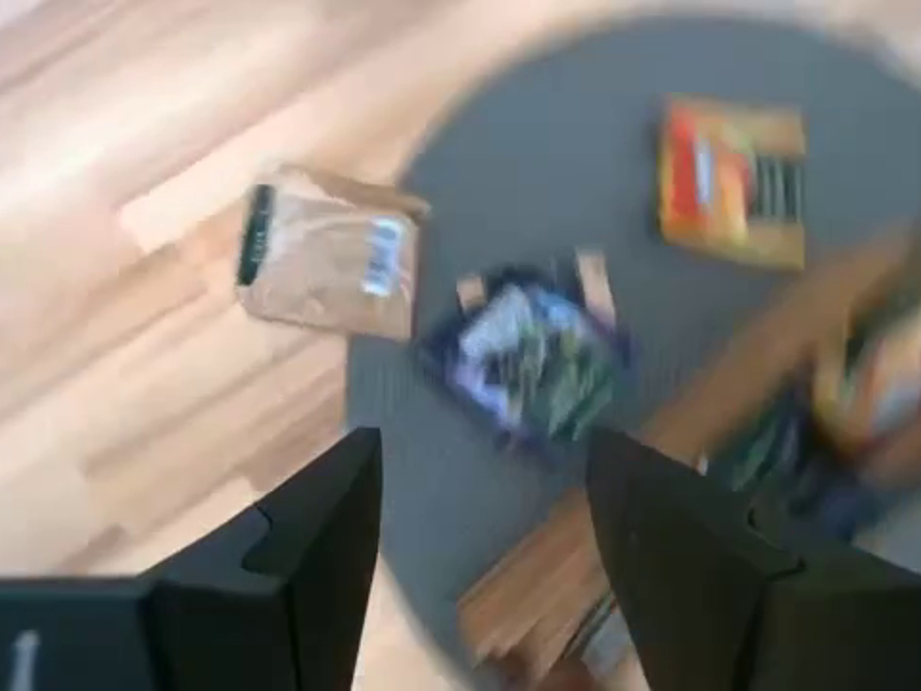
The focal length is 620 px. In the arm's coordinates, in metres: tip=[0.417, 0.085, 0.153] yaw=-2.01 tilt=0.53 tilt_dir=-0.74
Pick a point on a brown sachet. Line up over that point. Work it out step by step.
Brown sachet: at (334, 227)
Going straight down, the gripper lands at: (394, 453)
Error right in the picture ≈ -0.027 m
Error up in the picture ≈ 0.091 m
Picture right, in the arm's axes = (cos(yaw), sin(yaw)) = (cos(-2.01), sin(-2.01)) = (-0.425, -0.905)
Picture up, in the arm's axes = (-sin(yaw), cos(yaw)) = (0.905, -0.425)
Move = error right · picture right + error up · picture up = -0.027 · (-0.425, -0.905) + 0.091 · (0.905, -0.425) = (0.094, -0.014) m
Target = tip + move = (0.417, 0.085) + (0.094, -0.014) = (0.511, 0.071) m
Distance to move = √(0.094² + (-0.014)²) = 0.095 m
Lined up already (within 0.02 m)? 0.095 ≥ 0.02, so no
